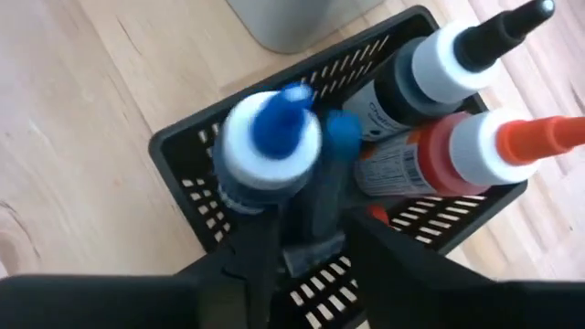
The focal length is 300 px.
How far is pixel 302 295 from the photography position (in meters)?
0.153

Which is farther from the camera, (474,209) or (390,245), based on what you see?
(474,209)

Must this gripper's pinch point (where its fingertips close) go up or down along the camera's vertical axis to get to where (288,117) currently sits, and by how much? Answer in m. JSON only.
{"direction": "up", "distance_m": 0.030}

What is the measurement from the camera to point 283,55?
19.2cm

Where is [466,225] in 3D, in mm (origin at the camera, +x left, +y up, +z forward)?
(-85, -28, 142)

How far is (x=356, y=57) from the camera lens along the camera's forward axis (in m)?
0.156

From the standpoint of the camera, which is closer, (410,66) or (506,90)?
(410,66)

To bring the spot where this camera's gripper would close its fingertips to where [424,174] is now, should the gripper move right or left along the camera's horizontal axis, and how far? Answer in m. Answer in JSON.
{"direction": "right", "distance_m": 0.046}

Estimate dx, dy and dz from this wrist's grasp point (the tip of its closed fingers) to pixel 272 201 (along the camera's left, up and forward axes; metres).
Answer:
(0.016, 0.007, -0.011)

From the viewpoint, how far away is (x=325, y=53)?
14.0cm

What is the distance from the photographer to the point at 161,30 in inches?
7.02

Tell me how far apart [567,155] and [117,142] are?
323 mm

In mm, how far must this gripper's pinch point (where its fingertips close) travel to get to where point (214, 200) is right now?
61

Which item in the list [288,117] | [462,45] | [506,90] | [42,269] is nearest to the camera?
[288,117]

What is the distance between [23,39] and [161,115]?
0.083m

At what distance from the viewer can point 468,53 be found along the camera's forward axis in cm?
9.9

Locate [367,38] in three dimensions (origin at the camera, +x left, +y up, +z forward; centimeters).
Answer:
(-3.8, 6.3, 14.6)

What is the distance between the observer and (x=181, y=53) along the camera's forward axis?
0.179 m

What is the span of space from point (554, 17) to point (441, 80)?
0.242 m

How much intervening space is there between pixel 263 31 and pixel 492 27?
126 millimetres

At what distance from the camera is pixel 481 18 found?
23.3 cm

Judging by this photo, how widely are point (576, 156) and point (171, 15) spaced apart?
0.318 metres

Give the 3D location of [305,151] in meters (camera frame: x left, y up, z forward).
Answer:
(-0.004, 0.004, 0.085)

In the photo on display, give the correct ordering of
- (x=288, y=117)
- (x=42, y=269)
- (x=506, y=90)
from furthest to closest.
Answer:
(x=506, y=90) → (x=42, y=269) → (x=288, y=117)

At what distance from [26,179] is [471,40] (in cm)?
21.1

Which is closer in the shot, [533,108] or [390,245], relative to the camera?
[390,245]

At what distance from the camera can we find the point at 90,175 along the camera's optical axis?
160 millimetres
